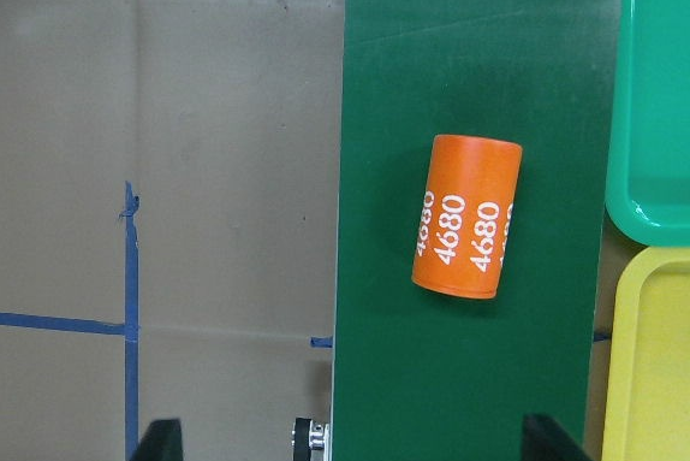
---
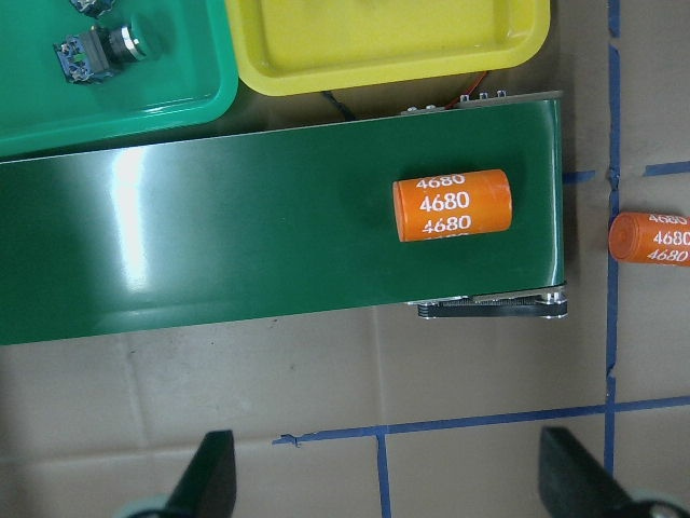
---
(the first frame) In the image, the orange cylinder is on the right.
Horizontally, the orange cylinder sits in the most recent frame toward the right.
